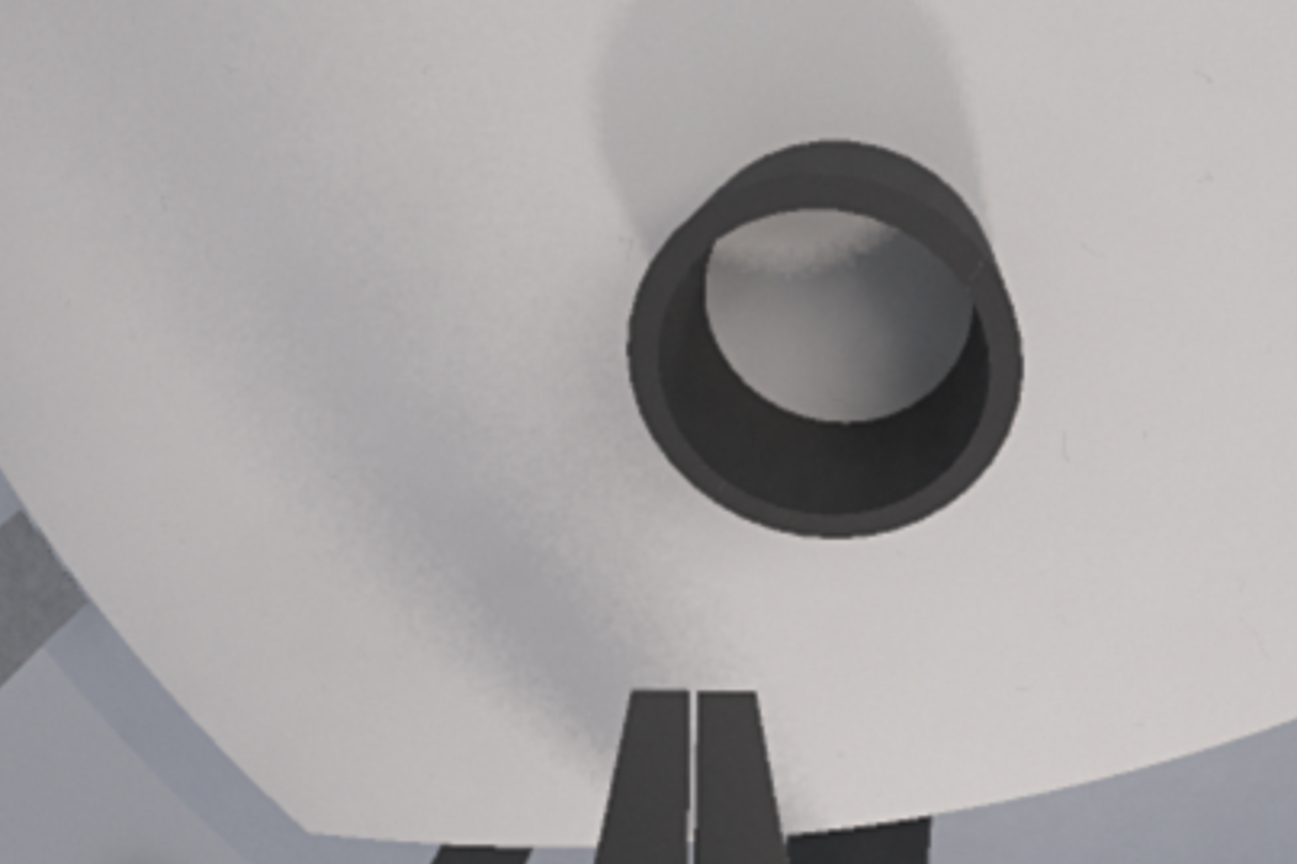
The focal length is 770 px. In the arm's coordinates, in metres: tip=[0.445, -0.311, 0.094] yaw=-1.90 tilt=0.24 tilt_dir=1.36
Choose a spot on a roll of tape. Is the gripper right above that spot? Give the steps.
Roll of tape: at (791, 448)
Where the gripper would land: (824, 308)
Error right in the image ≈ -0.005 m
Error up in the image ≈ -0.035 m
Image right, in the arm's axes = (cos(yaw), sin(yaw)) = (cos(-1.90), sin(-1.90)) = (-0.323, -0.946)
Image up, in the arm's axes = (-sin(yaw), cos(yaw)) = (0.946, -0.323)
Move = error right × image right + error up × image up = -0.005 × (-0.323, -0.946) + (-0.035) × (0.946, -0.323) = (-0.031, 0.016) m
New position = tip + move = (0.445, -0.311) + (-0.031, 0.016) = (0.414, -0.295) m
Distance to move = √((-0.031)² + 0.016²) = 0.035 m
Lined up (within 0.02 m)? 0.035 ≥ 0.02, so no
